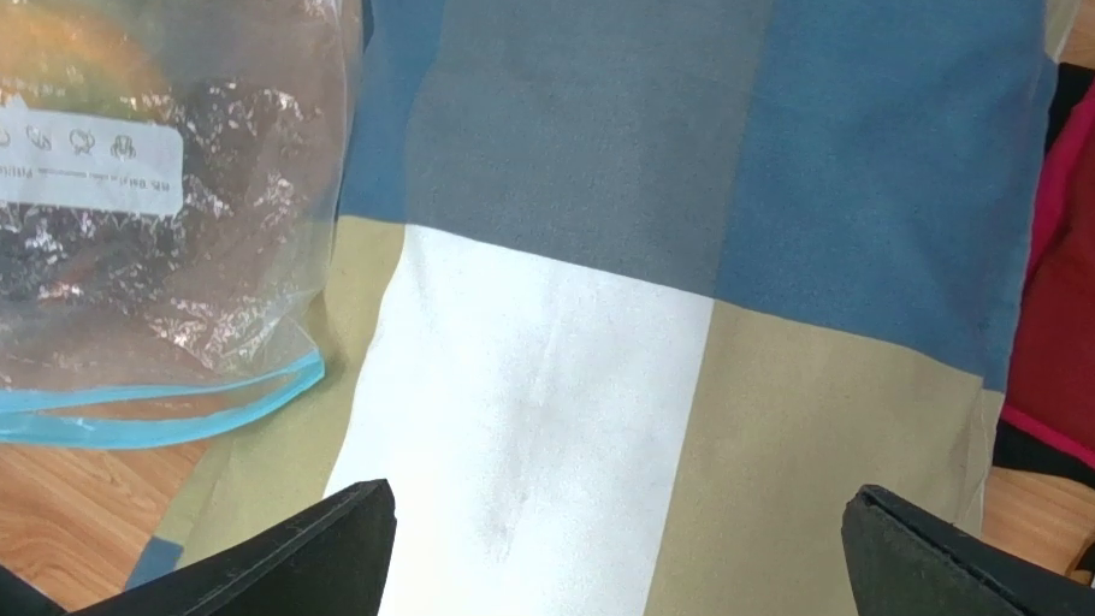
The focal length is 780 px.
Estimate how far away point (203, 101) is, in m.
0.360
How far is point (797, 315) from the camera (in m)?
0.280
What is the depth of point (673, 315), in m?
0.279
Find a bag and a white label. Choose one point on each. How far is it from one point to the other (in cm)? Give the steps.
Bag: pixel (104, 125), depth ≈ 33.1 cm
White label: pixel (13, 152), depth ≈ 32.8 cm
Offset in the image plane ≈ 3.9 cm
Depth offset = 33.1 - 32.8 = 0.3 cm
Total distance = √(offset in the image plane² + depth offset²) = √(3.9² + 0.3²) = 3.9 cm
